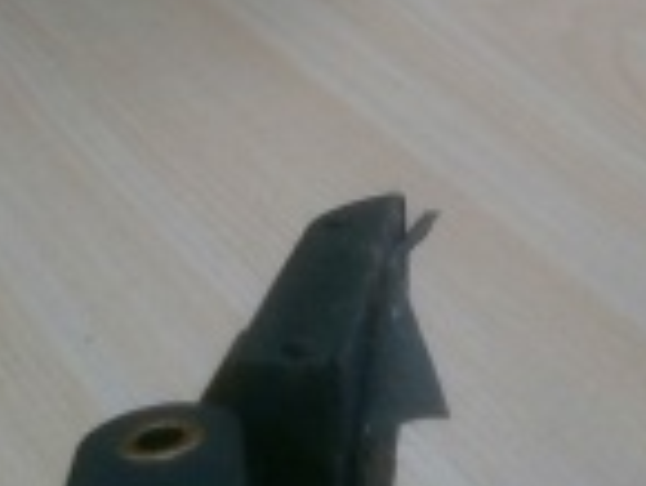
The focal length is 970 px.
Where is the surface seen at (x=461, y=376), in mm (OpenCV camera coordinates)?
(25, 24, 171)

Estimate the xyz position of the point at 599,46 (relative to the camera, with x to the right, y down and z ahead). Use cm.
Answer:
(6.8, -4.8, 23.0)

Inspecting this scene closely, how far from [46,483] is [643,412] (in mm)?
99

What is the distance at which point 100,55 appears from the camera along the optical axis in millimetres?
252

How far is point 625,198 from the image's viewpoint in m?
0.19

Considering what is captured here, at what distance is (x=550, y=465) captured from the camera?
0.513 ft

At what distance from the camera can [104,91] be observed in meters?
0.24

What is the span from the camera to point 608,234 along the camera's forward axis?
18.9 cm

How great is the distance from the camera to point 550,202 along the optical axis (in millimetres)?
197

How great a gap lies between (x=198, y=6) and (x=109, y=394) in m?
0.12

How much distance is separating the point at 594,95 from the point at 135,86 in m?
0.11

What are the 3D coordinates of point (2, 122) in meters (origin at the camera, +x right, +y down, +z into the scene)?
(-0.071, -0.028, 0.239)

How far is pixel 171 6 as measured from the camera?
0.866 feet

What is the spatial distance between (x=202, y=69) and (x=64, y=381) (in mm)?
90

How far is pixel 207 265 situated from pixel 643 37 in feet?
0.39

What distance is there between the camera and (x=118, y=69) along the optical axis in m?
0.25

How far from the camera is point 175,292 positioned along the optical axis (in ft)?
0.64

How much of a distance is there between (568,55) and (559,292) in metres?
0.07
